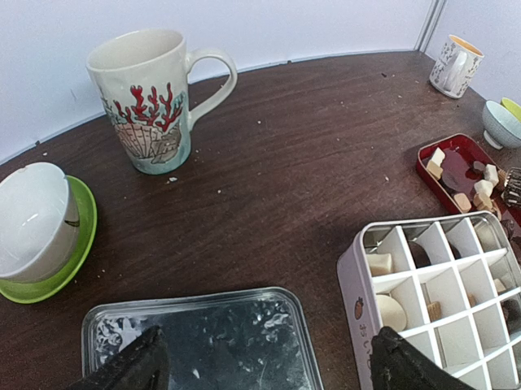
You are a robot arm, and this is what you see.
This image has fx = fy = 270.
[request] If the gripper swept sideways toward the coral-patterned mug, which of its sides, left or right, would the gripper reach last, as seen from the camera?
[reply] left
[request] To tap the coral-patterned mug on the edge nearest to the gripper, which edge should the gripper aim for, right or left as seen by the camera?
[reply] right
